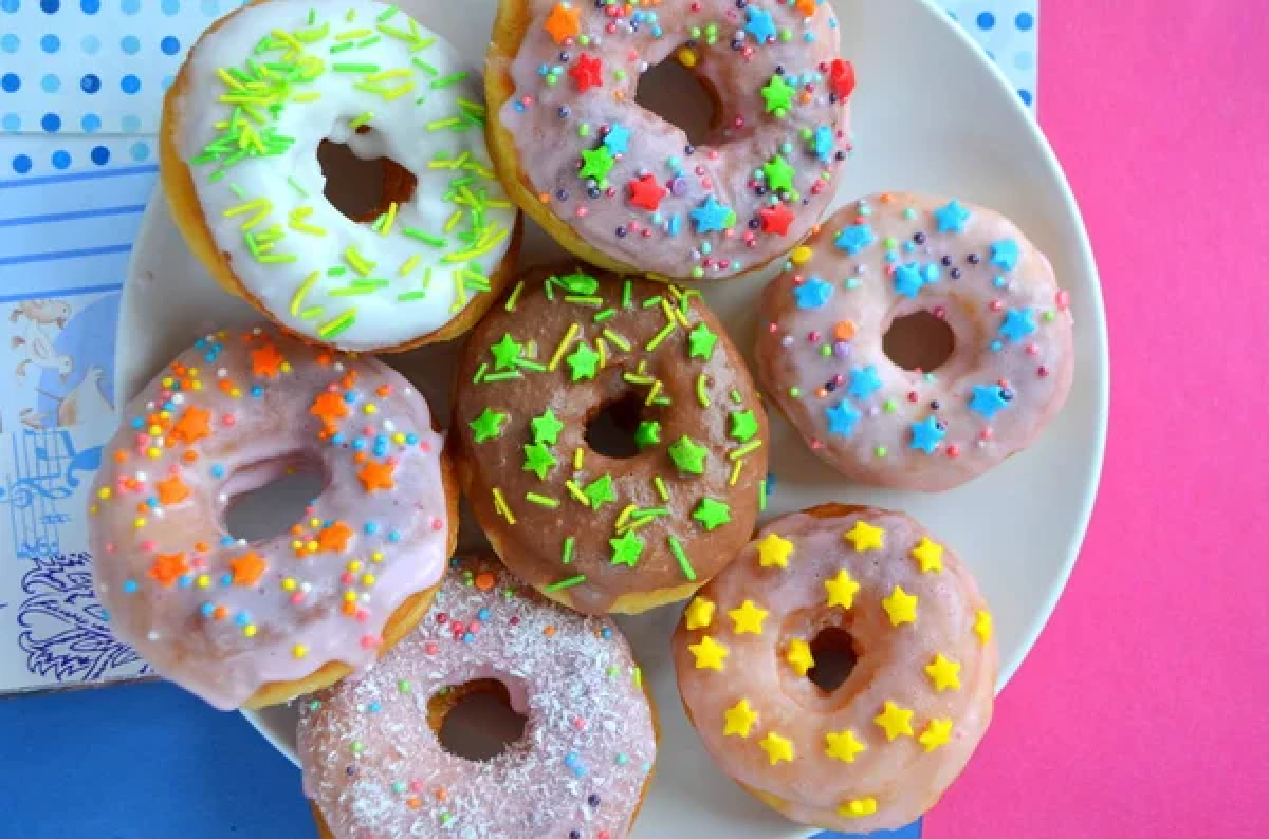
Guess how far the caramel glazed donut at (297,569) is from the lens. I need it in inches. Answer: 15.7
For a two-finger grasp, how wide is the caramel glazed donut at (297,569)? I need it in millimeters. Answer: 85
